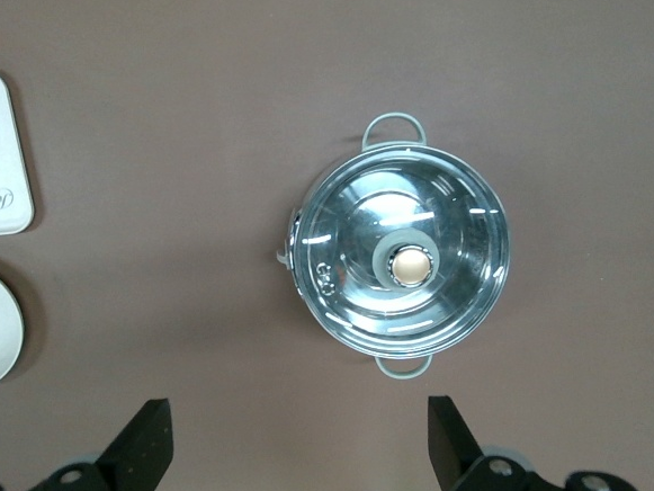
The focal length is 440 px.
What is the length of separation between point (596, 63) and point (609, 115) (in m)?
0.071

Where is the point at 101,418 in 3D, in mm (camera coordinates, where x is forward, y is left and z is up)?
(654, 340, -261)

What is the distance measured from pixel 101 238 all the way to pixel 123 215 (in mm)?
45

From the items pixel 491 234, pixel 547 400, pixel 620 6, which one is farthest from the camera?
pixel 547 400

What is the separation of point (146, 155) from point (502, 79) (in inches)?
19.27

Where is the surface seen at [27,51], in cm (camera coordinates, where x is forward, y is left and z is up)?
(56.8, 39.3, 25.5)

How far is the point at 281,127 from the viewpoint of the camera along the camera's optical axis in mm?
586

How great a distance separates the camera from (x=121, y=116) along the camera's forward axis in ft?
1.913

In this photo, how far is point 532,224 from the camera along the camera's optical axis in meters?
0.608

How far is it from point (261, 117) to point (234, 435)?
469 mm

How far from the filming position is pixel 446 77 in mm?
575

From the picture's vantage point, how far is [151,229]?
608mm

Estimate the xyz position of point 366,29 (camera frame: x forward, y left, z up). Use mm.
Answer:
(566, -51, 281)

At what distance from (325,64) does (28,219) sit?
1.510 feet

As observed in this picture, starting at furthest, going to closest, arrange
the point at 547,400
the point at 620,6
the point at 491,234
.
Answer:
the point at 547,400
the point at 620,6
the point at 491,234

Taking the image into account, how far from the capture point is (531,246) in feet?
2.012

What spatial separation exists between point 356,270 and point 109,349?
1.265 ft

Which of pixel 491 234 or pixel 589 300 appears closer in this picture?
pixel 491 234

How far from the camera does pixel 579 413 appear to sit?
656 mm

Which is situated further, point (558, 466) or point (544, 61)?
point (558, 466)

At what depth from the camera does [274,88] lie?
578 millimetres

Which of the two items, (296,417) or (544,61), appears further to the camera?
(296,417)

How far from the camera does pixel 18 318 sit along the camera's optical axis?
2.023 ft
